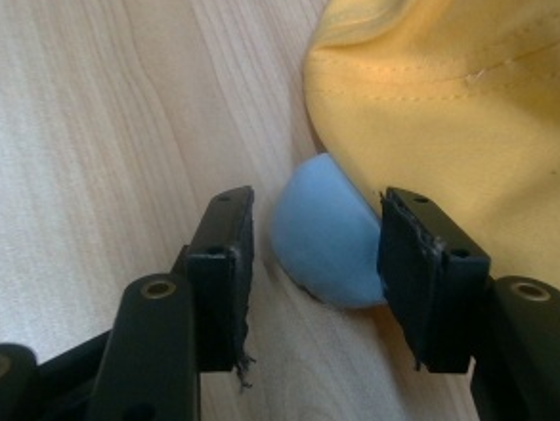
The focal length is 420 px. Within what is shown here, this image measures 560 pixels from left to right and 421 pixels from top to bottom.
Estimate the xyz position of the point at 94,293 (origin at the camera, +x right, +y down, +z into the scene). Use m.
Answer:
(-0.050, 0.022, 0.111)

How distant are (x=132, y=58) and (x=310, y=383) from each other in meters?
0.113

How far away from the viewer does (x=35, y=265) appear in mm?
108

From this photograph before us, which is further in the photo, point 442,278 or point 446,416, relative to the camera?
point 446,416

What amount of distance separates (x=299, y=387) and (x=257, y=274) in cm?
3.5

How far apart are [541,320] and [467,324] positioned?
1.4cm

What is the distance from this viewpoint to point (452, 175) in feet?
0.452

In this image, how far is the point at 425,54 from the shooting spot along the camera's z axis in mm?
145

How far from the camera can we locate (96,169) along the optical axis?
0.118 metres

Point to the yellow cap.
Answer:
(520, 119)

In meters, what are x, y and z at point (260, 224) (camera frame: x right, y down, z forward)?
(-0.006, 0.004, 0.129)

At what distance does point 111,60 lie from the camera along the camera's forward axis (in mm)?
127

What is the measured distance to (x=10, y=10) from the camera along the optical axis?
12.2 centimetres

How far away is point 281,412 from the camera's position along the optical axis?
0.118m

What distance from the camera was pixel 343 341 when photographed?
128mm

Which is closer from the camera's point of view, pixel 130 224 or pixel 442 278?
pixel 442 278

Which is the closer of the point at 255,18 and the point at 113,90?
the point at 113,90

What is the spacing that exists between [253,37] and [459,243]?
105 millimetres
